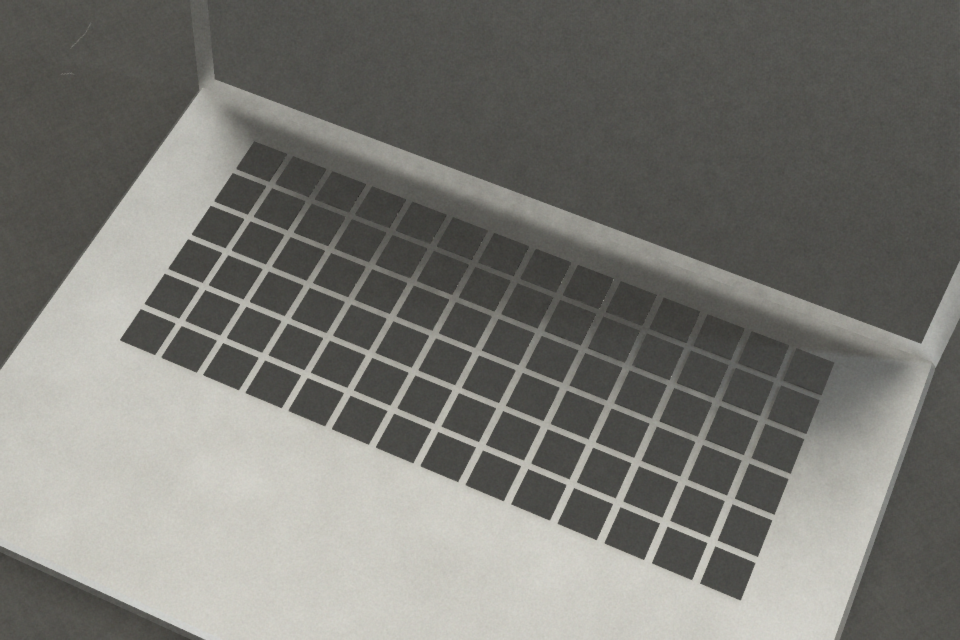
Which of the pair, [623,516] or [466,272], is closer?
[623,516]

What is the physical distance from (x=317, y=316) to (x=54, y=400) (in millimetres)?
108

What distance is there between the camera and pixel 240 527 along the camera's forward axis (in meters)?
0.601

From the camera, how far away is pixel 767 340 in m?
0.647

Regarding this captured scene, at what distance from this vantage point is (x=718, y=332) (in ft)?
2.128

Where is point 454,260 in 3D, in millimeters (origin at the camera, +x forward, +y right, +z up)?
(665, -11, 25)

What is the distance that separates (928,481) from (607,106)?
19.3 centimetres

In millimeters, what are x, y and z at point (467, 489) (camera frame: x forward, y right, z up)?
(611, -5, -64)

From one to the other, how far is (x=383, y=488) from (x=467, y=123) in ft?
0.508

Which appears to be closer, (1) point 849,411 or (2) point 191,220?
(1) point 849,411

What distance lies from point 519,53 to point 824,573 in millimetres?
227

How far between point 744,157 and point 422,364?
0.149 m

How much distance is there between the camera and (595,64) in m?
0.604

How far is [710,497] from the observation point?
609 millimetres

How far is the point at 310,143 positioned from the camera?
0.698 meters

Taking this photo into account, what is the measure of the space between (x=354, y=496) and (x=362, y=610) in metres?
0.046

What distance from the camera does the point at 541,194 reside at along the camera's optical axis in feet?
2.196

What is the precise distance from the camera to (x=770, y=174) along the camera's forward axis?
0.607m

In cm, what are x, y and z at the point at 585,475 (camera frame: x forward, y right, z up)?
(61.3, 4.0, -5.9)

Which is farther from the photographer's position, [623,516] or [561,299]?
[561,299]

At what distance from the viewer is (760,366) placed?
2.101 ft
